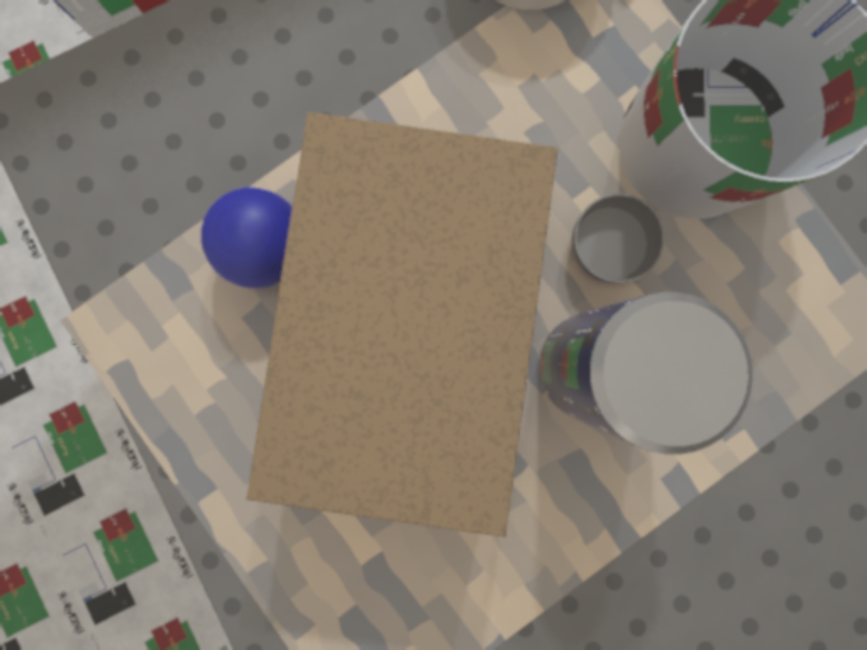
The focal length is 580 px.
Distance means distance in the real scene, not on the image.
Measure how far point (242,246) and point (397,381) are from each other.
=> 0.110 m.
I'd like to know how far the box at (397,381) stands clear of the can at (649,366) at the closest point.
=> 0.019 m.
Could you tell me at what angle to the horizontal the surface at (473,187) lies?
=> 0°.
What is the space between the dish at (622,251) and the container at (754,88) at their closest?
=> 0.010 m.
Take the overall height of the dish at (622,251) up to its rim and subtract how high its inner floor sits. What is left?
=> 0.017 m.
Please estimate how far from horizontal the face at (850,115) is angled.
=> 89°.
